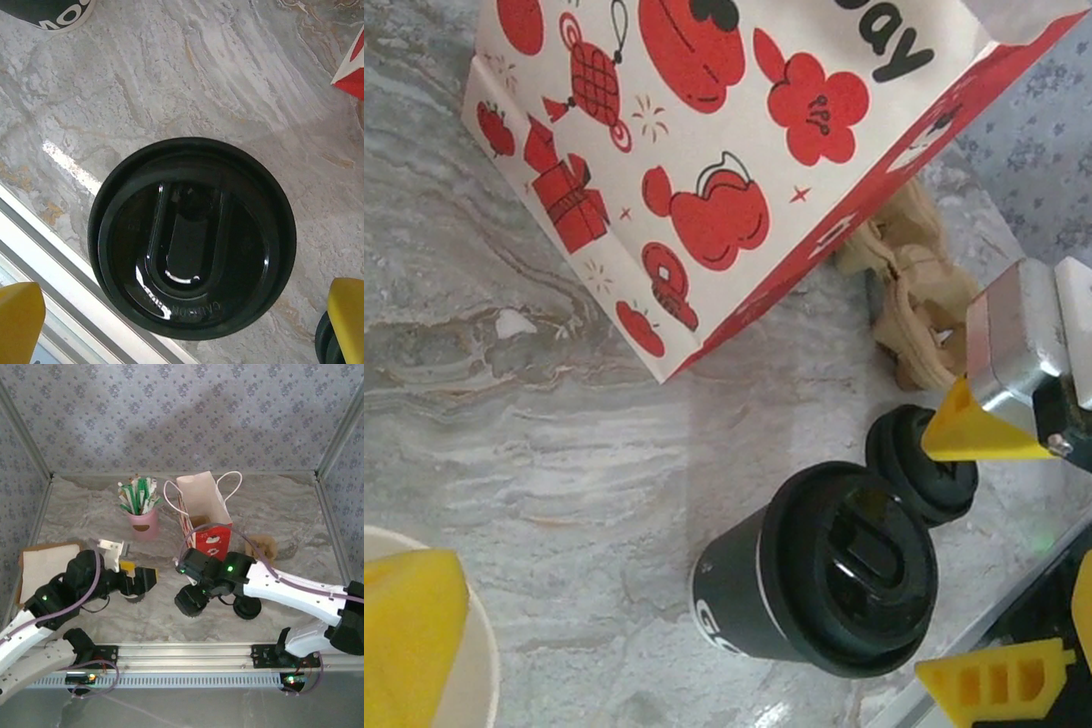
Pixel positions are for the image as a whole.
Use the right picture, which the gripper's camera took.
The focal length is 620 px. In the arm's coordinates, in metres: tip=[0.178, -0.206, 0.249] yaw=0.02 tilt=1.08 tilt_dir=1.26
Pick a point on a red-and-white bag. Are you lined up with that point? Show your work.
Red-and-white bag: at (724, 152)
Where the gripper would land, going straight down: (489, 671)
Error right in the picture ≈ 0.025 m
Error up in the picture ≈ 0.186 m
Picture right, in the arm's axes = (cos(yaw), sin(yaw)) = (cos(0.02), sin(0.02)) = (1.000, 0.020)
Picture up, in the arm's axes = (-sin(yaw), cos(yaw)) = (-0.020, 1.000)
Move = error right × picture right + error up × picture up = 0.025 × (1.000, 0.020) + 0.186 × (-0.020, 1.000) = (0.021, 0.186) m
Goal = tip + move = (0.178, -0.206) + (0.021, 0.186) = (0.199, -0.020) m
Length of the move = √(0.021² + 0.186²) = 0.187 m
Lined up (within 0.02 m)? 0.187 ≥ 0.02, so no
